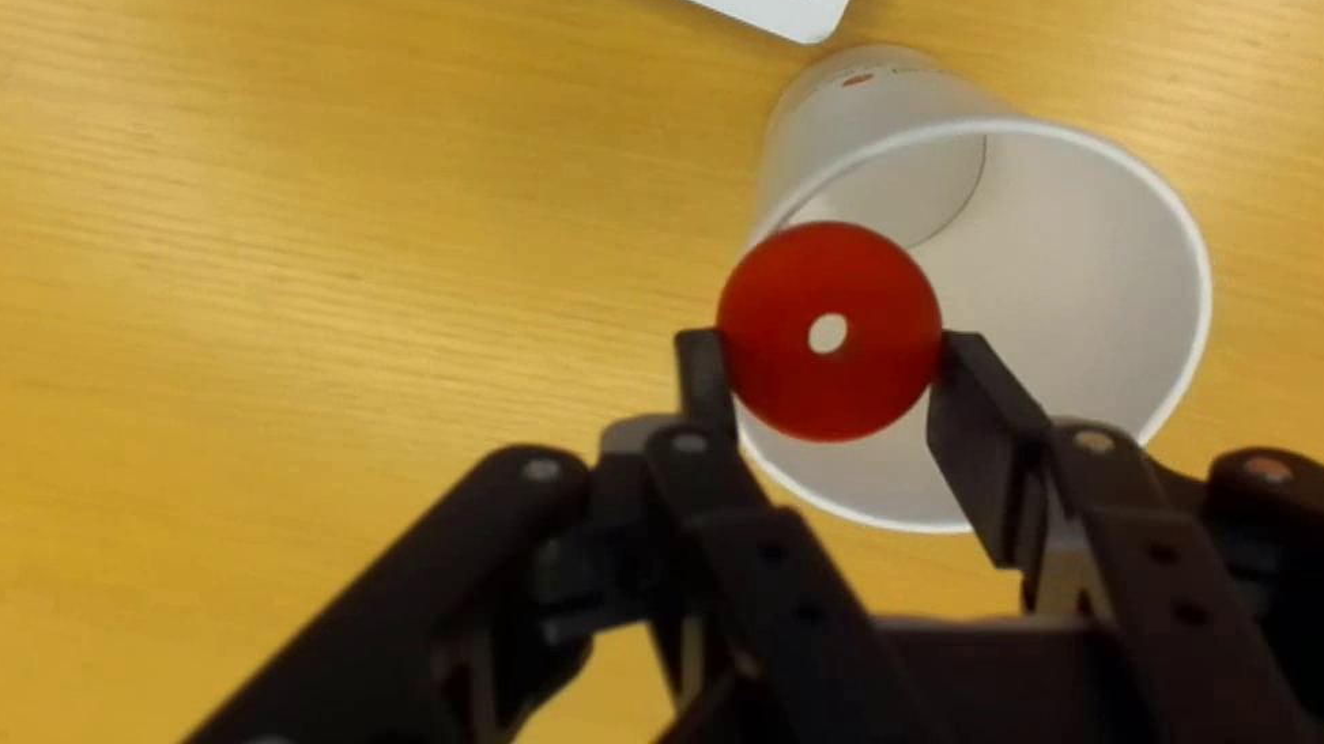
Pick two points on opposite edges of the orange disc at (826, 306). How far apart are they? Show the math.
True size ≈ 3.7 cm
Edge pixels: (808, 223), (855, 440)
Size in pixels = √((855 − 808)² + (440 − 223)²) = 222 px
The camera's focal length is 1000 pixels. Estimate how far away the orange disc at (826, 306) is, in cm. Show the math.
Depth = focal length × true size / size in pixels = 1000 × 3.7 / 222 = 16.7 cm
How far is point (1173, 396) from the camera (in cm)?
17.7
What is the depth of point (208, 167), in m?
0.293
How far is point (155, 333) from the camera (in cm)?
31.8
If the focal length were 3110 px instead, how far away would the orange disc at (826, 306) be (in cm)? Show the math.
Depth = focal length × true size / size in pixels = 3110 × 3.7 / 222 = 51.8 cm
